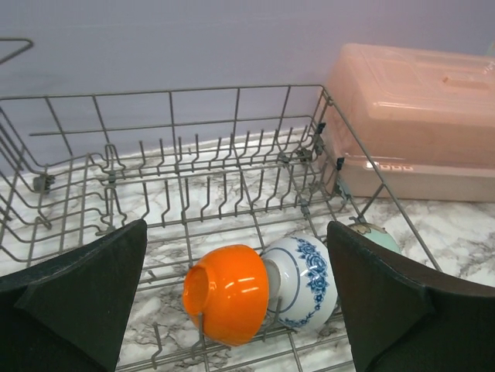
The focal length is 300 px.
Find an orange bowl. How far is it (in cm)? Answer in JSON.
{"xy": [226, 286], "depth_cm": 31.6}
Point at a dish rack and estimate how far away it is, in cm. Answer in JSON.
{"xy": [250, 186], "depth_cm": 57.7}
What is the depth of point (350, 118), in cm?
46.9
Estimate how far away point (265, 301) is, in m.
0.319
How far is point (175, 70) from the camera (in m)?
0.489
